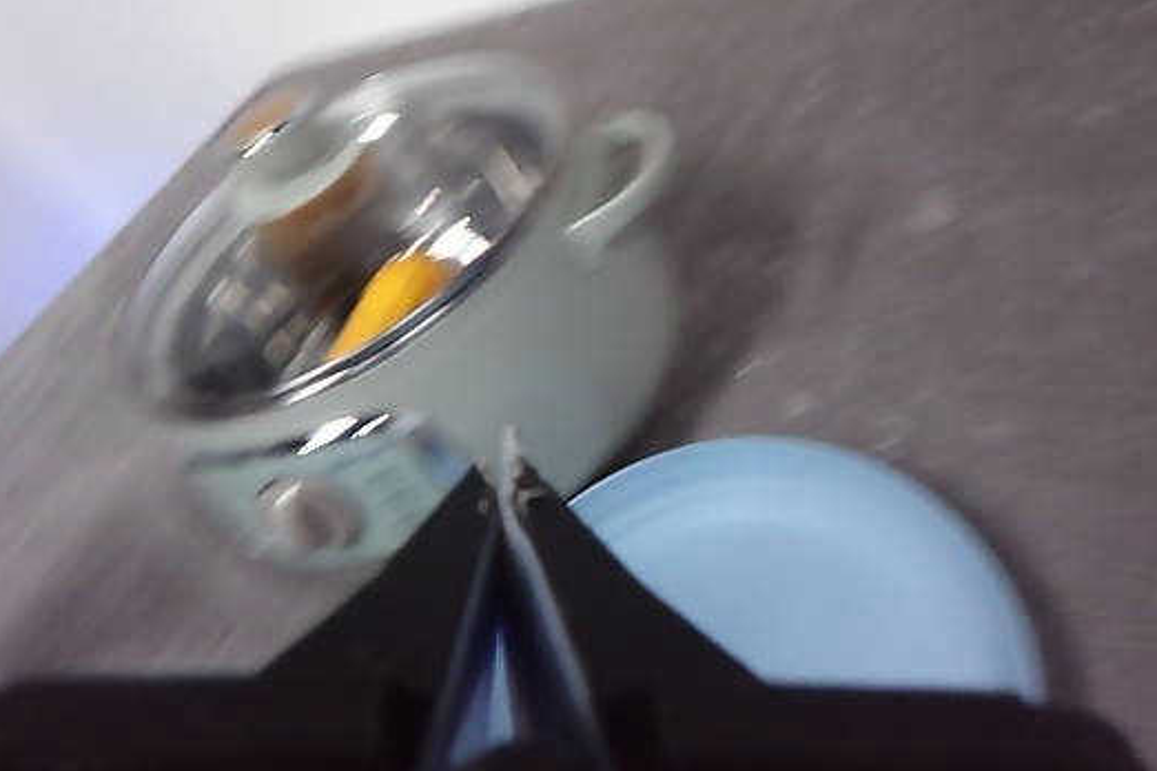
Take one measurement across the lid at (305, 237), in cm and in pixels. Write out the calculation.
Physical size ≈ 23.0 cm
Endpoints: (133, 367), (532, 68)
Size in pixels = sqrt((532 - 133)^2 + (367 - 68)^2) = 499 px
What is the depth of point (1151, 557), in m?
0.317
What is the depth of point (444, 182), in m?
0.547
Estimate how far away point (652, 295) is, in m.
0.437
